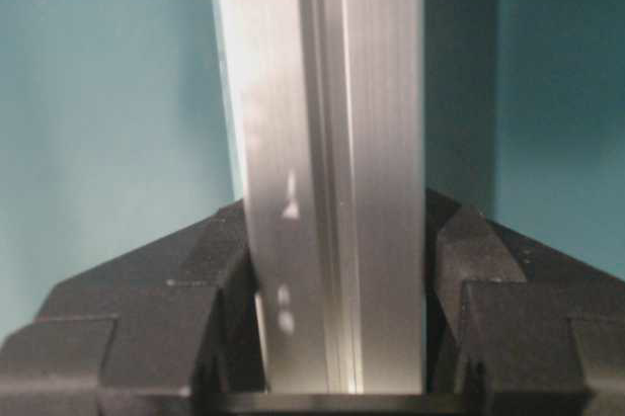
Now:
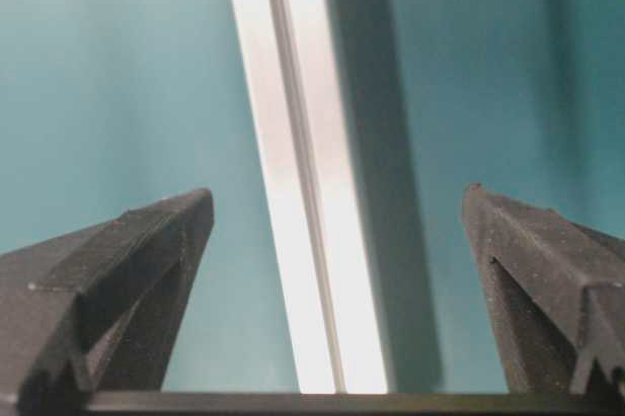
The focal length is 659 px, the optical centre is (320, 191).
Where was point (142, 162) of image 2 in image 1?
[28, 1]
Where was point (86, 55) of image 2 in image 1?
out of view
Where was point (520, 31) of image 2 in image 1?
out of view
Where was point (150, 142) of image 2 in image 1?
out of view
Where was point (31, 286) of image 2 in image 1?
on the gripper
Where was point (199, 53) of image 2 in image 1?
out of view
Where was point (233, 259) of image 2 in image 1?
[173, 163]
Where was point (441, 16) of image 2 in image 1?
out of view
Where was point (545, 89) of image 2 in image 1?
out of view
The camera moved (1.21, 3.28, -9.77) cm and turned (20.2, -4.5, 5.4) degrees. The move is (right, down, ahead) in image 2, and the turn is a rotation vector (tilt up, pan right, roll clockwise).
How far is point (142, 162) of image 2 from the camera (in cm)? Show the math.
Match in image 1: (28, 1)
Lens distortion: small
With the camera's turn undone = (28, 1) rotated by (-20.2, 4.5, -5.4) degrees = (91, 264)
Parallax in y = 264 - 162 = 102 px
Pixels from centre = 264 - 191 = 73 px
Depth = (focal length × move down - pixels from centre × move ahead) / parallax = (659 × 3.28 - 73 × (-9.77)) / 102 = (2161.52 - (-713.21)) / 102 = 2874.73 / 102 = 28.2 cm
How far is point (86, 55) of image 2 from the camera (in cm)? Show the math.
Match in image 1: out of view, so can't triangulate
Depth by eye ≈ 27.5 cm
